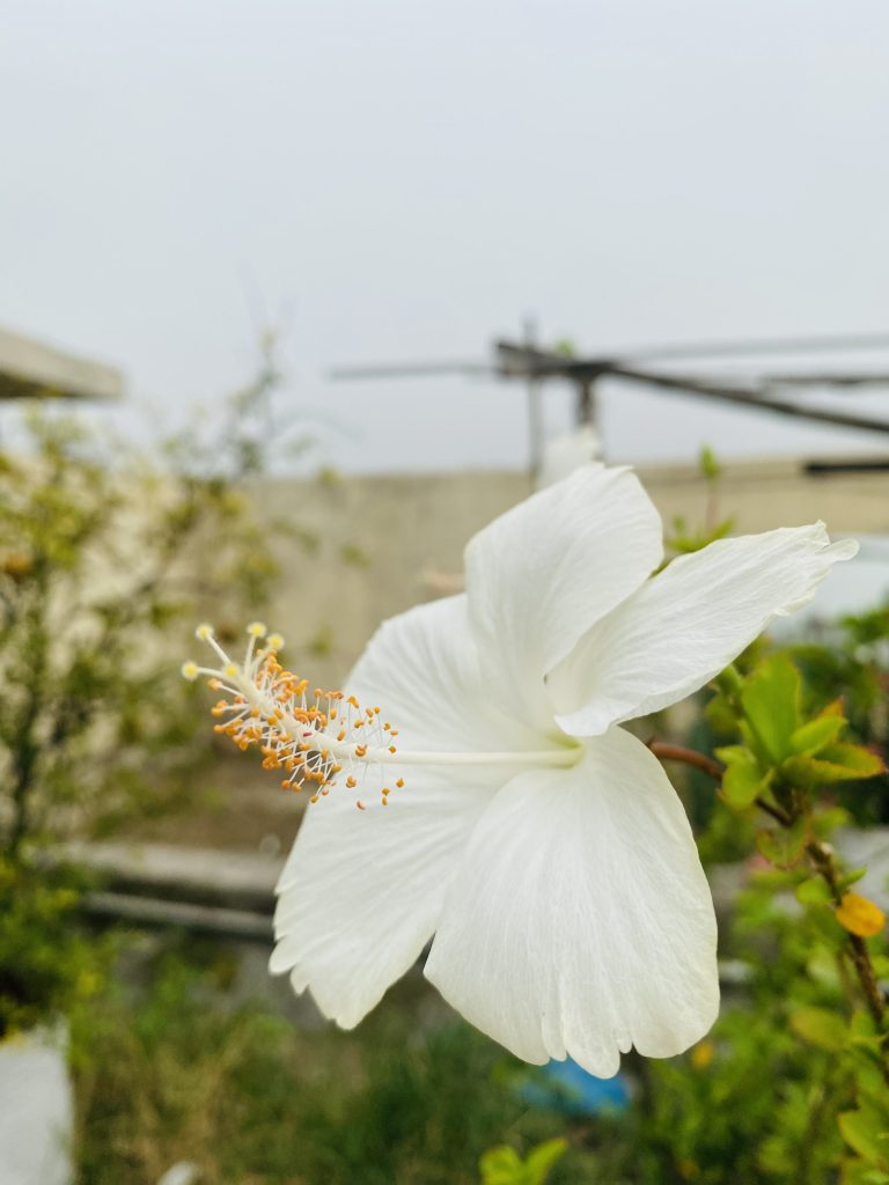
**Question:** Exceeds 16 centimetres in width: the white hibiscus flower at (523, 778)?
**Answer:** no

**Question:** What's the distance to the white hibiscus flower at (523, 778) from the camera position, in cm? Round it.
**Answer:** approx. 21 centimetres

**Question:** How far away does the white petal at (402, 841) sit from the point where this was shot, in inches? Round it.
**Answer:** approx. 9 inches

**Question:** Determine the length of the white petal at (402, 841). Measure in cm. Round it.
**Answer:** approx. 8 centimetres

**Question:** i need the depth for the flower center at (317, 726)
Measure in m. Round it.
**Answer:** approx. 0.23 metres

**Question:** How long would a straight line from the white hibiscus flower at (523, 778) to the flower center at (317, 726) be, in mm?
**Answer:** approx. 41 millimetres

